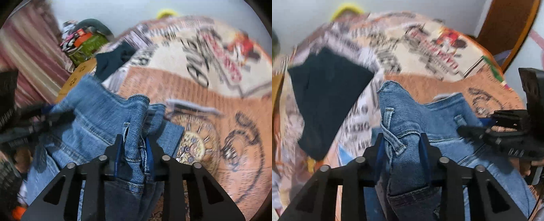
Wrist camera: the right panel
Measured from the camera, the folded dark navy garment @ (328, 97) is 0.255 m away.
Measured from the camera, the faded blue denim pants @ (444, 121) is 0.176 m away.
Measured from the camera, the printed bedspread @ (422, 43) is 0.424 m away.
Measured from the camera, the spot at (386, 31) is 0.433 m away.
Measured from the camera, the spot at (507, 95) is 0.302 m away.
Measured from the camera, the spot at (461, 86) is 0.353 m away.
